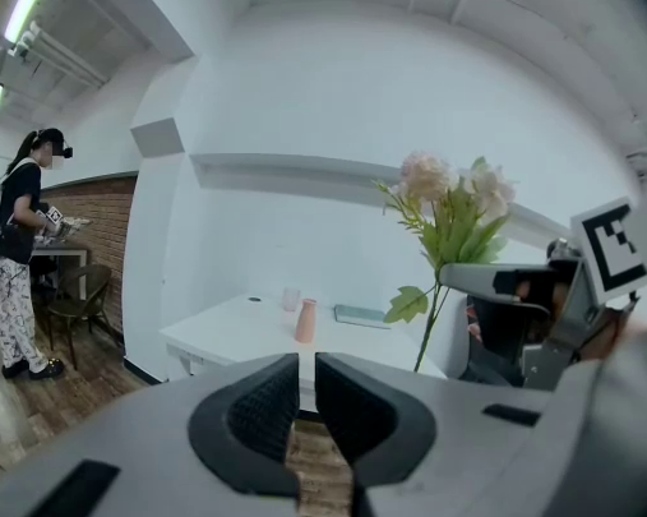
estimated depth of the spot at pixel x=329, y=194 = 98.3 centimetres
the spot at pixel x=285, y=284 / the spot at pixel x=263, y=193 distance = 51.4 centimetres
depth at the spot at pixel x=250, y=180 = 99.7 centimetres
